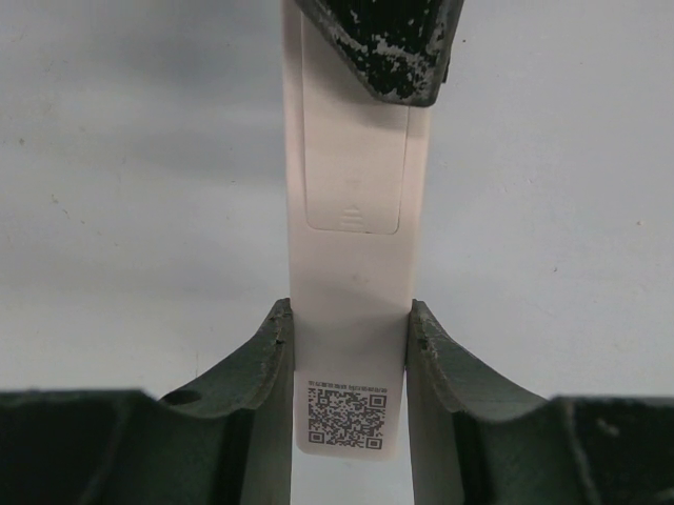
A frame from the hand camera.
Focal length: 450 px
Teleop here, how wide is the QR label so I can set the jaws? 2.5 cm
